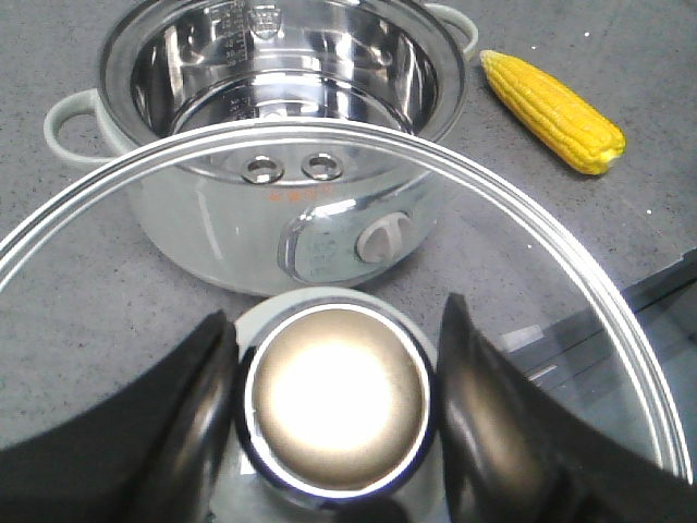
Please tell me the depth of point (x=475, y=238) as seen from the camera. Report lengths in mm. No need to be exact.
about 444 mm
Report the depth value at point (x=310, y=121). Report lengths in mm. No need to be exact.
about 190 mm
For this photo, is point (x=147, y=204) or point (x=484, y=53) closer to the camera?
point (x=147, y=204)
